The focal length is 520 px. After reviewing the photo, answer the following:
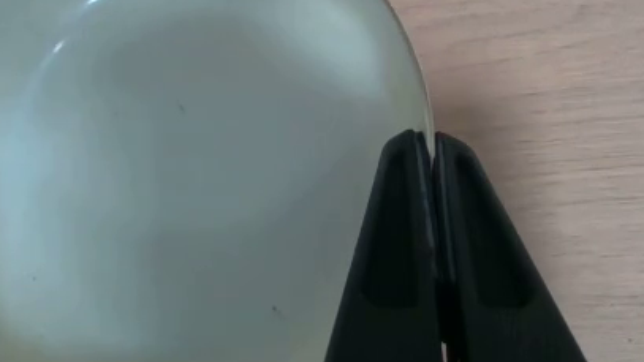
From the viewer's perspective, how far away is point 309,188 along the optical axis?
16.5cm

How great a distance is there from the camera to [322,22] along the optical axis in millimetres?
156

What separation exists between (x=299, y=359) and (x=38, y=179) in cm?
10.6

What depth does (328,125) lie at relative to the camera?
16.1 centimetres

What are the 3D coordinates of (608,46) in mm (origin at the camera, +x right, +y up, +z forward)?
(92, 43, 153)

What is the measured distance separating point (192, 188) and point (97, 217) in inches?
1.34

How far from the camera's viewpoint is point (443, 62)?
165 millimetres

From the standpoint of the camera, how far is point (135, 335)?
0.177 meters

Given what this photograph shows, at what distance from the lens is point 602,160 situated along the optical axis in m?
0.147

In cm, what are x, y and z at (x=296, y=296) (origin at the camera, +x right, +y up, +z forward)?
(-0.7, -3.6, 16.6)

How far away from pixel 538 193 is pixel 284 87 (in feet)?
0.280

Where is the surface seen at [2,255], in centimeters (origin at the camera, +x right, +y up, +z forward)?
(-10.1, -2.4, 18.2)

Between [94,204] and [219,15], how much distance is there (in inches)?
2.98

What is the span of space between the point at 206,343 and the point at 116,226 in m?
0.049

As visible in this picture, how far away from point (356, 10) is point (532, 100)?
0.062 meters

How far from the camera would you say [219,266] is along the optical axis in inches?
6.82

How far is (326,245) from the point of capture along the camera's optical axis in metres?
0.163

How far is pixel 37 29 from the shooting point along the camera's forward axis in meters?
0.181
